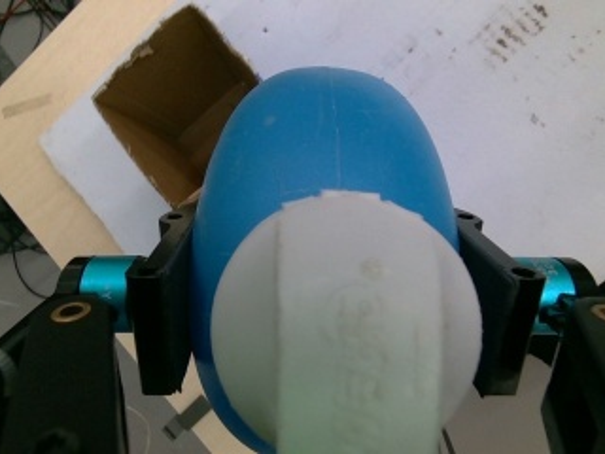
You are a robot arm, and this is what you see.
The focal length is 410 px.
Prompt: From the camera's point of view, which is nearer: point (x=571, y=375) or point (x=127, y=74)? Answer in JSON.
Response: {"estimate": "point (x=571, y=375)"}

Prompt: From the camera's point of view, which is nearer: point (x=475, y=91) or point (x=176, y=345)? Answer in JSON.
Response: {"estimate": "point (x=176, y=345)"}

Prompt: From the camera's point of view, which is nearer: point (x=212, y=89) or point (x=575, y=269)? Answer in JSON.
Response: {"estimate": "point (x=575, y=269)"}

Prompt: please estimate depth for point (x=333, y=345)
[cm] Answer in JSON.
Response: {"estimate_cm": 5.3}

